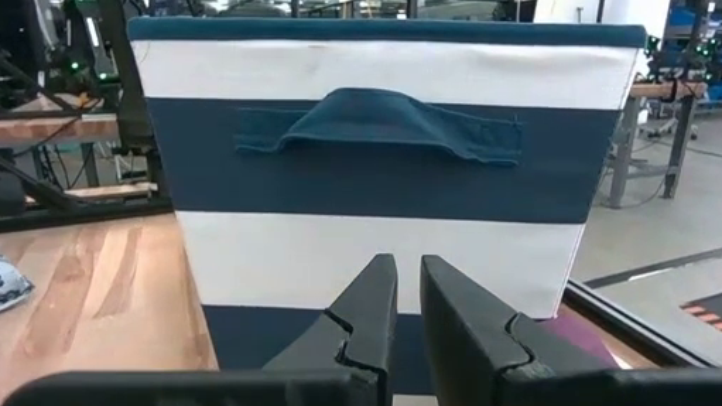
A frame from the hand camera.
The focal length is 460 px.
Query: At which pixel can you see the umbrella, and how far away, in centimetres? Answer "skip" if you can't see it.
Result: skip
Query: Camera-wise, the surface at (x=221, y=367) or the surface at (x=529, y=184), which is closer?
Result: the surface at (x=529, y=184)
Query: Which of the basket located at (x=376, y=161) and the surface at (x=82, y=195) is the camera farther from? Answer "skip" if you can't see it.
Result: That would be the surface at (x=82, y=195).
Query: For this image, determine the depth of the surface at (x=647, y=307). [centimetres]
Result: Roughly 206.9 centimeters.
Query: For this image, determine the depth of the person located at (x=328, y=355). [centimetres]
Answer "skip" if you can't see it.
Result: skip
